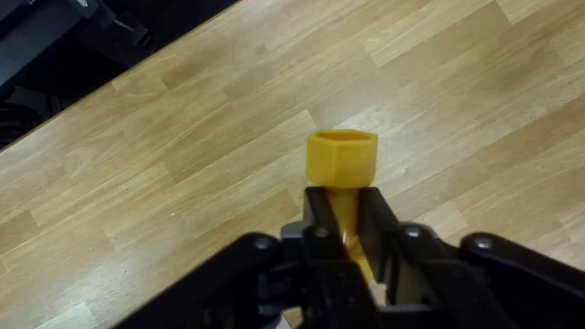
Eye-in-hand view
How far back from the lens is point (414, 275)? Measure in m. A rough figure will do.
about 0.11 m
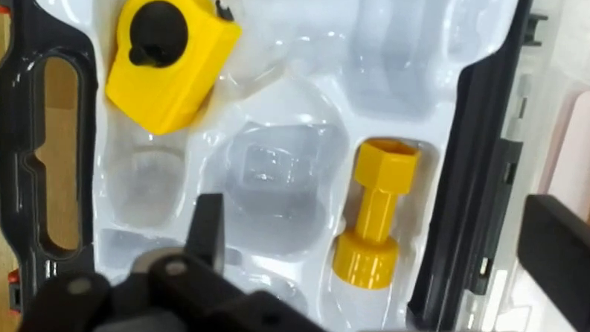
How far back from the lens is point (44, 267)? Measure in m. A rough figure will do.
about 0.28 m
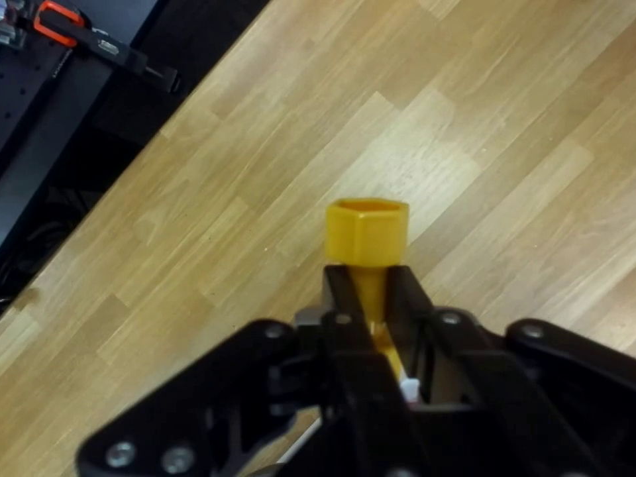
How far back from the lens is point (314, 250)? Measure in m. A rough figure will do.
about 0.42 m
